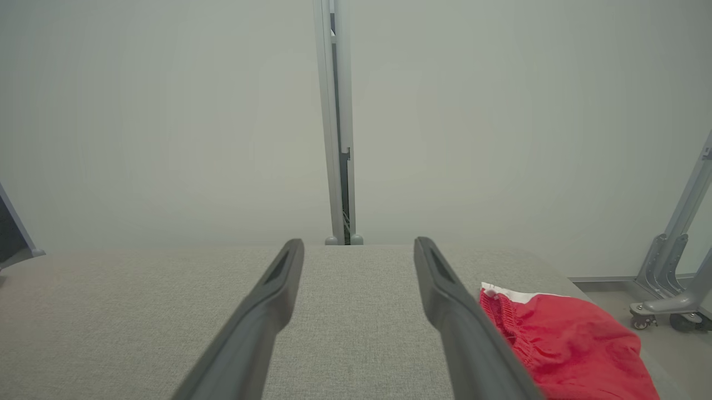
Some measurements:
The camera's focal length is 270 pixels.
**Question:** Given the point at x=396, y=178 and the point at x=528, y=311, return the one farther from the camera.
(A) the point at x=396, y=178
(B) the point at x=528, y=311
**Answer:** A

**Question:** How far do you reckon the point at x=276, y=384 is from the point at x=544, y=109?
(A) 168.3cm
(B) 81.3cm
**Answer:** B

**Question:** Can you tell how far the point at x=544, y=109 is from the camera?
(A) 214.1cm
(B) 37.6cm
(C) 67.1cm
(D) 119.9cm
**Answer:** C

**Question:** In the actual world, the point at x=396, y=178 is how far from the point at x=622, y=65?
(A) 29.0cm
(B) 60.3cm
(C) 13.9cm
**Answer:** B

